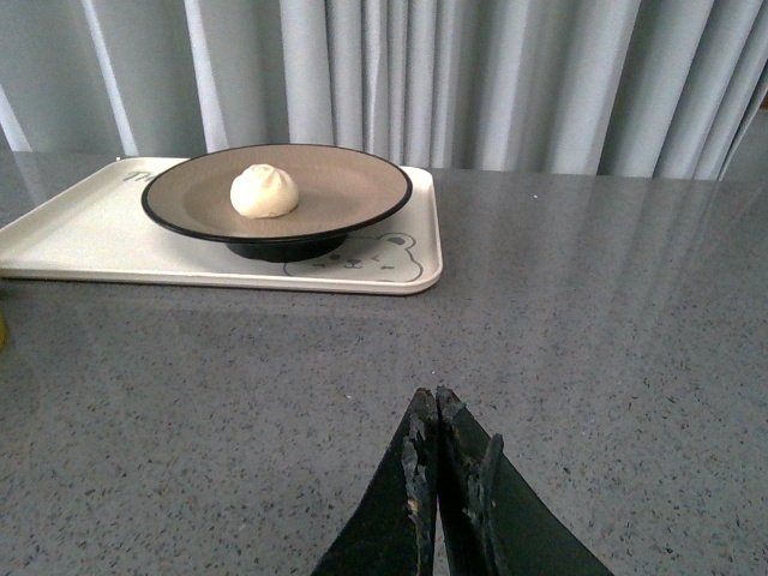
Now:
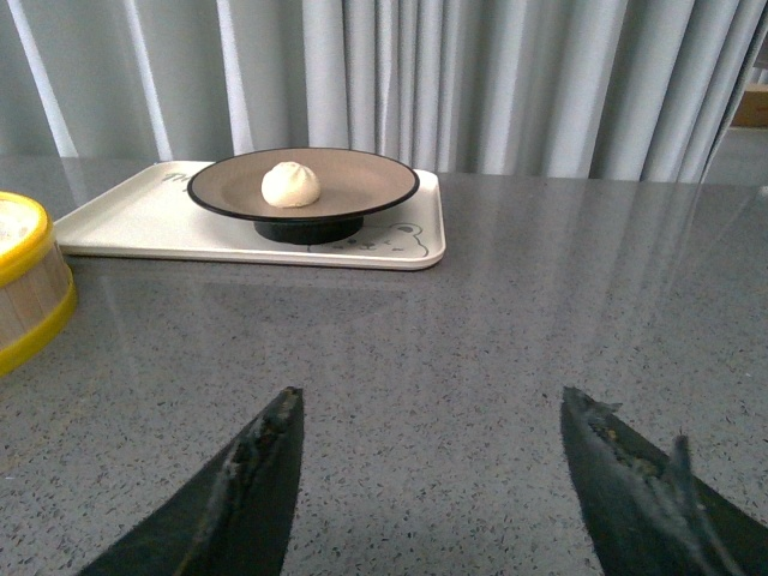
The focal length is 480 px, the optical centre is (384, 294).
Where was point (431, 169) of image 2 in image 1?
[425, 166]
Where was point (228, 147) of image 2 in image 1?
[200, 140]
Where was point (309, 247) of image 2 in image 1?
[284, 266]
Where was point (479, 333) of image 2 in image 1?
[484, 380]
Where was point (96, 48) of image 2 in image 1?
[45, 29]
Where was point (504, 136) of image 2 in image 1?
[505, 129]
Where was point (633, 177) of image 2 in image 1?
[646, 173]
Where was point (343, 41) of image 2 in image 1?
[325, 22]
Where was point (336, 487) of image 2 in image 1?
out of view
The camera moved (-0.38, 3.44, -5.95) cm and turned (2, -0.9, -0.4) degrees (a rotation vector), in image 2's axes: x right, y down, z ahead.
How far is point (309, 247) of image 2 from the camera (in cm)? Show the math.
Same point in image 1: (284, 266)
Lens distortion: small
Without the rotation = (284, 266) rotated by (-2, 0.9, 0.4) degrees = (292, 282)
Parallax in y = 282 − 247 = 35 px
Pixels from centre = 282 − 294 = -12 px
Depth = (focal length × move down − pixels from centre × move ahead) ÷ parallax = (480 × 3.44 − (-12) × (-5.95)) ÷ 35 = (1651.2 − 71.4) ÷ 35 = 1579.8 ÷ 35 = 45.1 cm
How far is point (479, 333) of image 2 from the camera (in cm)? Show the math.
Same point in image 1: (484, 380)
Lens distortion: small
Without the rotation = (484, 380) rotated by (-2, 0.9, 0.4) degrees = (492, 398)
Parallax in y = 398 − 333 = 65 px
Pixels from centre = 398 − 294 = 104 px
Depth = (focal length × move down − pixels from centre × move ahead) ÷ parallax = (480 × 3.44 − 104 × (-5.95)) ÷ 65 = (1651.2 − (-618.8)) ÷ 65 = 2270 ÷ 65 = 34.9 cm
